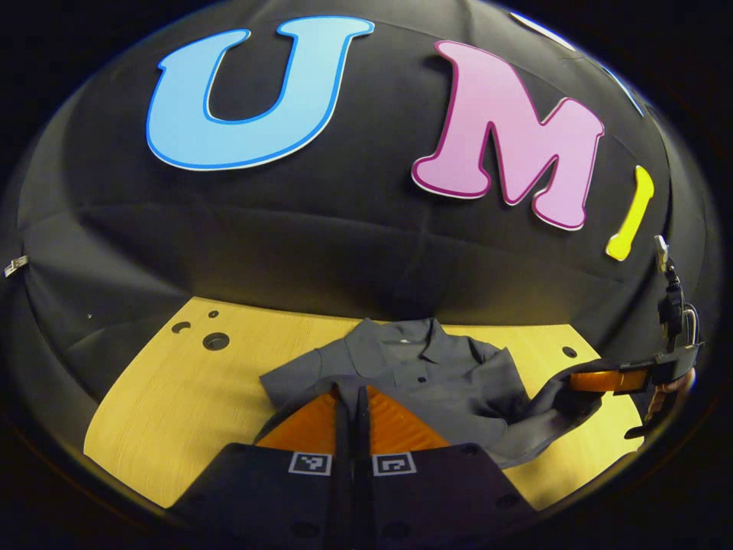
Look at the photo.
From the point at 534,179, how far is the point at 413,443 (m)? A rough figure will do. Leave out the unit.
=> 0.39
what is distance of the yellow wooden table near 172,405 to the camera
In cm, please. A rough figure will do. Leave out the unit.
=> 24
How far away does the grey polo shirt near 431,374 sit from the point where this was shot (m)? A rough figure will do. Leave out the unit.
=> 0.38
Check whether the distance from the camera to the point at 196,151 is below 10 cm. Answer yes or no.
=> No.
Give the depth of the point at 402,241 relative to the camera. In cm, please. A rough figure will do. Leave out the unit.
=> 36
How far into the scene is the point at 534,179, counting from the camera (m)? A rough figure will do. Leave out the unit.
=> 0.27
